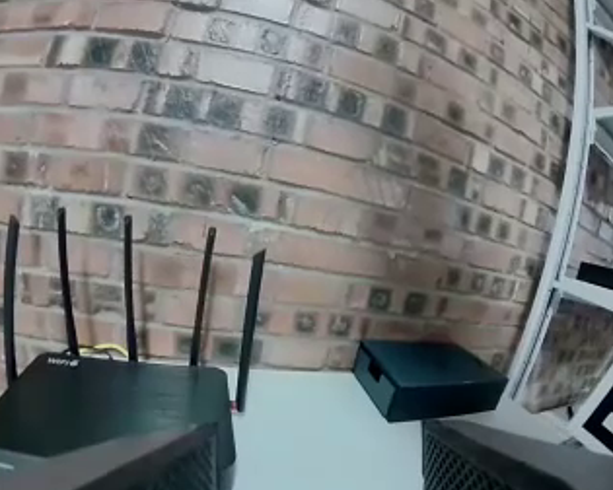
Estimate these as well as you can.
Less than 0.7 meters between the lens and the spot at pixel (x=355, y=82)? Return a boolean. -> true
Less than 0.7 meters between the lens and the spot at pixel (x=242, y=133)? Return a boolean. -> true
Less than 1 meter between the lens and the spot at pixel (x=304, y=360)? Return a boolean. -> true
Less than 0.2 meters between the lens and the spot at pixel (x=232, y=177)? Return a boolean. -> false
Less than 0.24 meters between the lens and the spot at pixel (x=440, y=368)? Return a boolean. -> false
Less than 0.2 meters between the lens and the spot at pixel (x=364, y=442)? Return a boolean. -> false
